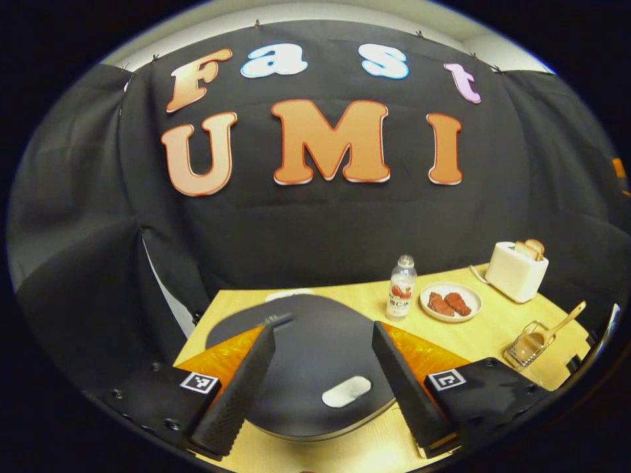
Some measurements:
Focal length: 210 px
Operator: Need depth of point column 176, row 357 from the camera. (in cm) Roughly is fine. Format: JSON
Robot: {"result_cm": 71}
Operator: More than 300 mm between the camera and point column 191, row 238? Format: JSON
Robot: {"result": true}
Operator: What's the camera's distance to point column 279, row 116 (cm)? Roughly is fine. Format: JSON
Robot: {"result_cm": 54}
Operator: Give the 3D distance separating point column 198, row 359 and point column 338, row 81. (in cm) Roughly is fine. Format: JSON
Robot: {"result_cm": 78}
